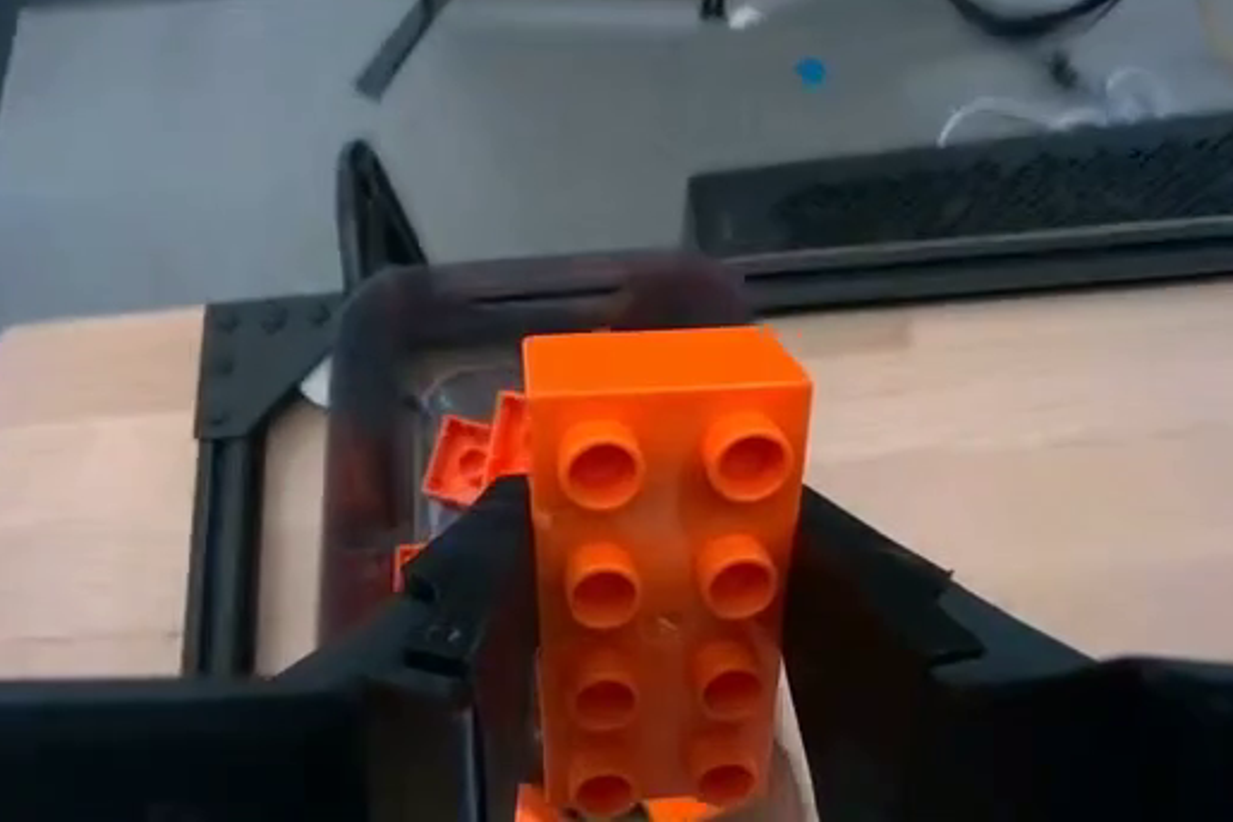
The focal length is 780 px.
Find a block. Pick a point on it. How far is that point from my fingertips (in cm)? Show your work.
Where the fingertips would meet: at (650, 533), depth ≈ 11.0 cm
Block: at (458, 461), depth ≈ 30.3 cm
Forward = object depth − fingertip depth = 30.3 − 11.0 = 19.3 cm
Right of the fingertips ≈ -5.7 cm
Down from the fingertips ≈ 0.6 cm
Total distance = √(forward² + right² + down²) = √(19.3² + (-5.7)² + 0.6²) = 20.1 cm
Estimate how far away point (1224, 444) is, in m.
0.302
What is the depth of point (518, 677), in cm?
8.3
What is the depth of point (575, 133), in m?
1.365
